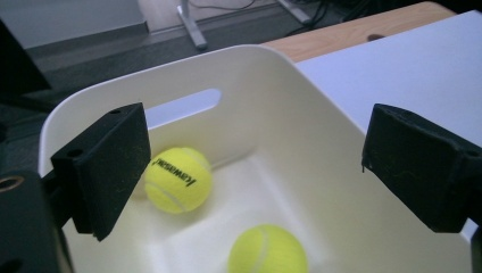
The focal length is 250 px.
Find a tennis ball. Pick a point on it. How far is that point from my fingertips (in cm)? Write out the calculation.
Where the fingertips would meet: pixel (251, 125), depth ≈ 10.8 cm
Tennis ball: pixel (177, 179), depth ≈ 23.2 cm
Forward = object depth − fingertip depth = 23.2 − 10.8 = 12.4 cm
Right of the fingertips ≈ -6.4 cm
Down from the fingertips ≈ 4.5 cm
Distance = √(forward² + right² + down²) = √(12.4² + (-6.4)² + 4.5²) = 14.7 cm
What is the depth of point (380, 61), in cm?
43.6
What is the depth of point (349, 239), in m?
0.210
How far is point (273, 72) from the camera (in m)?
0.215
